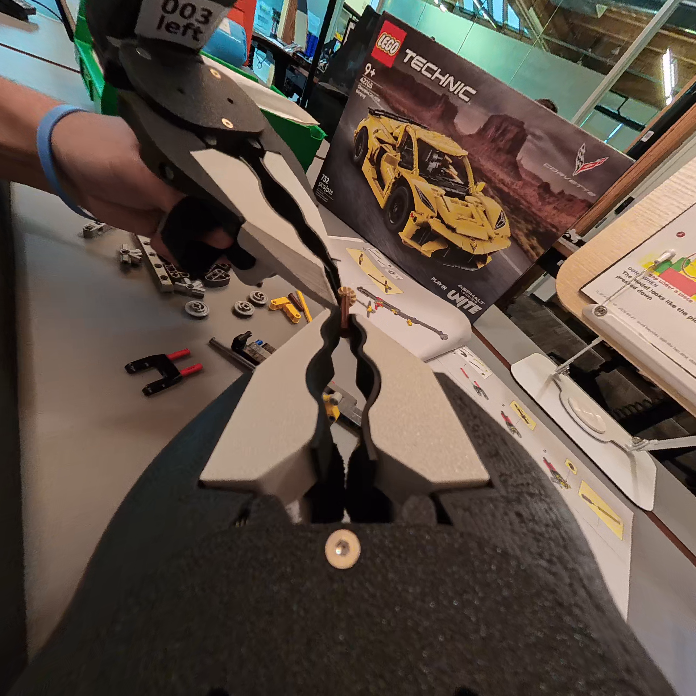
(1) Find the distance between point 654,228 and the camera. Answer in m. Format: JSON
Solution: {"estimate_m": 0.333}
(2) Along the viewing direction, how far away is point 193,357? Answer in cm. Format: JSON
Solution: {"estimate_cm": 22.0}
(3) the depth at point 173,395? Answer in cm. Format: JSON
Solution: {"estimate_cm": 19.5}
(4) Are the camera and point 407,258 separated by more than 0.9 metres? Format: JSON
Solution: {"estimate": false}
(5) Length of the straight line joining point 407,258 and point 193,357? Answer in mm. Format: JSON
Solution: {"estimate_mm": 391}
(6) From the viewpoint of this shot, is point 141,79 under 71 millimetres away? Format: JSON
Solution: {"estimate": false}
